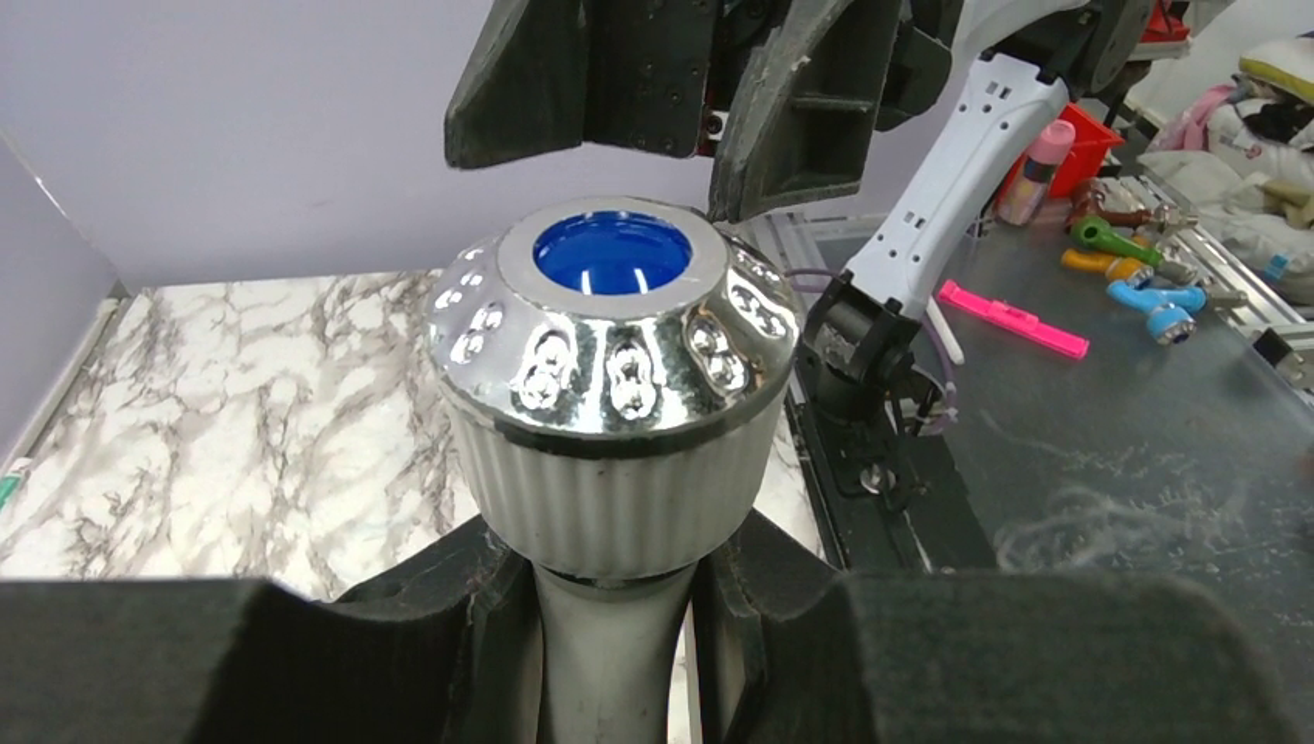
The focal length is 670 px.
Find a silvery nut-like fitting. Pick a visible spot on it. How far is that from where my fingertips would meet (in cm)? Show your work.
Where the fingertips would meet: at (630, 464), depth ≈ 14.9 cm
Silvery nut-like fitting: at (614, 321), depth ≈ 5.7 cm
Ahead = object depth − fingertip depth = 5.7 − 14.9 = -9.2 cm
Right of the fingertips ≈ 0.3 cm
Down from the fingertips ≈ -2.4 cm
Distance = √(ahead² + right² + down²) = √((-9.2)² + 0.3² + (-2.4)²) = 9.5 cm
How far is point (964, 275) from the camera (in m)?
0.786
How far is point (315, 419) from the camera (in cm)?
64.5
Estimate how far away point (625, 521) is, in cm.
6.3
